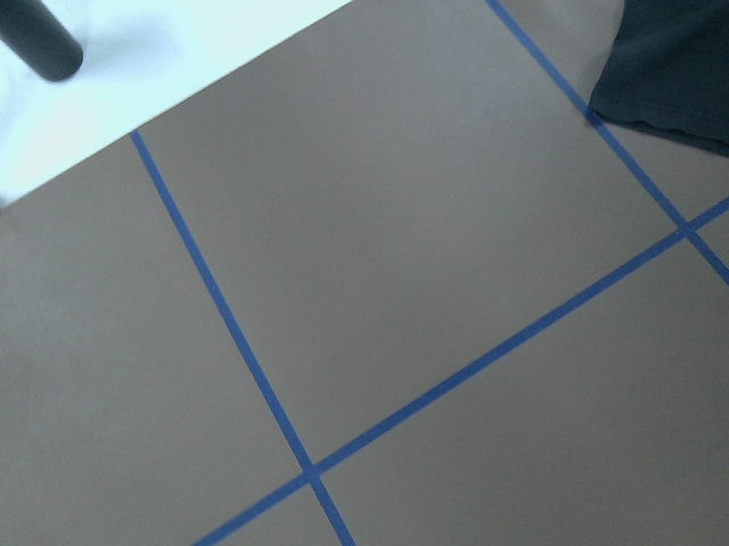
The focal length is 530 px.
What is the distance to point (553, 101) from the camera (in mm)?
530

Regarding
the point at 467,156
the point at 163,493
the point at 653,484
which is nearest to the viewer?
the point at 653,484

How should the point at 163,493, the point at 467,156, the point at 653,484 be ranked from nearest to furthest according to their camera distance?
the point at 653,484 < the point at 163,493 < the point at 467,156

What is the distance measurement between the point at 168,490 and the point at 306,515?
0.13 m

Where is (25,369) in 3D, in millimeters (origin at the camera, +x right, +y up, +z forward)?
(-332, -91, 517)

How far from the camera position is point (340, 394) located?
478 millimetres

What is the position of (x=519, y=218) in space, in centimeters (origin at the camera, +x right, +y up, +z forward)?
(14.7, 5.4, 50.2)

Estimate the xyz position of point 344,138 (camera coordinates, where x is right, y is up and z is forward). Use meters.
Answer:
(-0.021, 0.142, 0.546)

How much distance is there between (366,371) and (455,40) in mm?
359

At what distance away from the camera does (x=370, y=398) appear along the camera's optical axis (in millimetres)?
474

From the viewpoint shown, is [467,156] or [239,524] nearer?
[239,524]

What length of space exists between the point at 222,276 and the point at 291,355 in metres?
0.11

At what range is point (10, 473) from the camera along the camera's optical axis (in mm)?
492

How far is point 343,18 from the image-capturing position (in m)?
0.58

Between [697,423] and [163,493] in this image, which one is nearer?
[697,423]

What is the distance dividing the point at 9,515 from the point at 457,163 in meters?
0.54

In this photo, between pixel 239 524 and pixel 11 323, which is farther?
pixel 11 323

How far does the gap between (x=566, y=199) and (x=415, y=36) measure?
239mm

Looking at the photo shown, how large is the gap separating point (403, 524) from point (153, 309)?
30.7cm

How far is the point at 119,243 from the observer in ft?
1.78

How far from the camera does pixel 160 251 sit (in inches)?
21.04

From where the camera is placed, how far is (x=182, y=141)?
22.29 inches

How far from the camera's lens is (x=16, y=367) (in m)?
0.52
